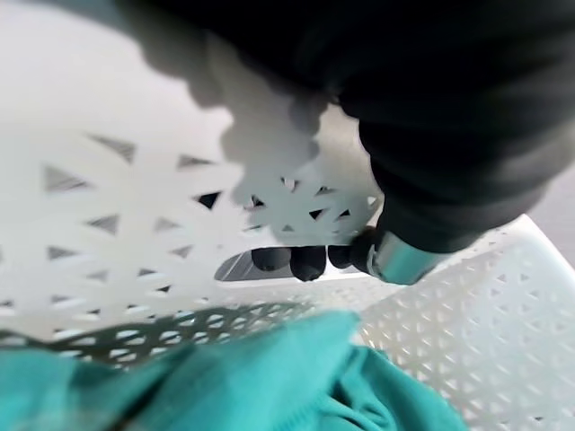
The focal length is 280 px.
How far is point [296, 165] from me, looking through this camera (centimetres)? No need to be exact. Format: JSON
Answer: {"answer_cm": 7}
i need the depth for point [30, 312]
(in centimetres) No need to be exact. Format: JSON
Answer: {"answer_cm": 7}
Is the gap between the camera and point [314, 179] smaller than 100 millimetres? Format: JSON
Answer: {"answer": true}
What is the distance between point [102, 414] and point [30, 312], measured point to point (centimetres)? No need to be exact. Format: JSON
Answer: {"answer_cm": 4}
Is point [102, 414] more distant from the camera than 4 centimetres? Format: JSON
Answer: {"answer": true}
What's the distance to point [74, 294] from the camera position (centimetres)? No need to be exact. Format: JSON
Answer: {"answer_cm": 7}
